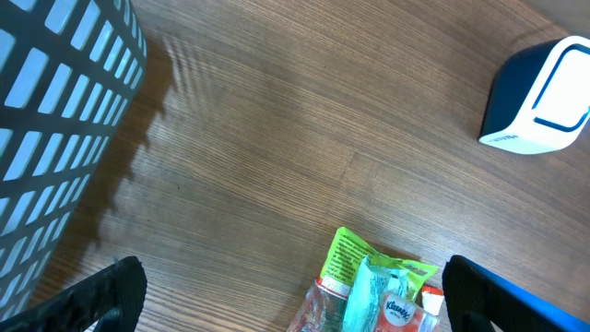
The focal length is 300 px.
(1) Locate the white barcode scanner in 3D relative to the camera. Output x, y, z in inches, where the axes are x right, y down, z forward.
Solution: (10.4, -2.1, 12.8)
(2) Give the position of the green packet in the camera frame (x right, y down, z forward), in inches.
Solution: (2.3, 3.7, 13.2)
